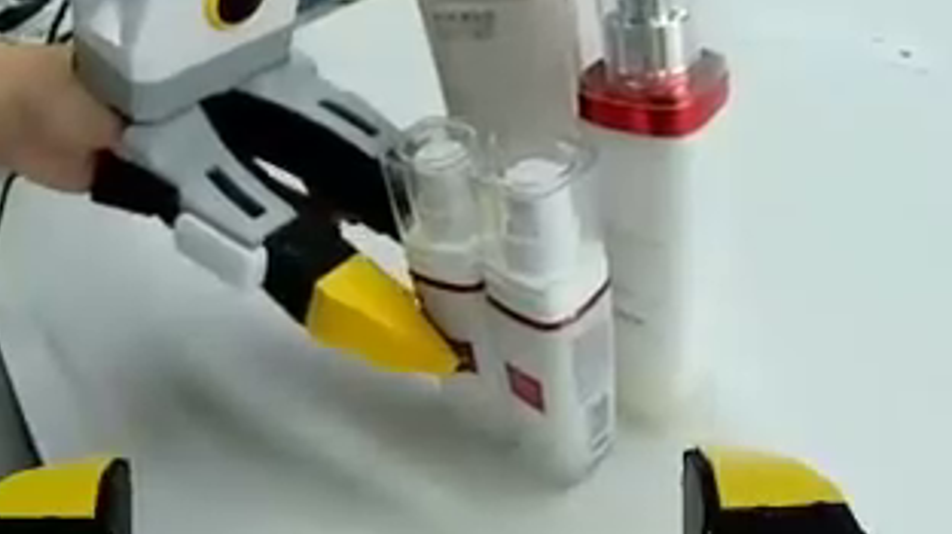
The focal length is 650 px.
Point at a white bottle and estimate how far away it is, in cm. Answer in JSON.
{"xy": [547, 270], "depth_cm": 15.8}
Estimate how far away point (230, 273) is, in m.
0.200
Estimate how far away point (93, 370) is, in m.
0.319
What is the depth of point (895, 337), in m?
0.205
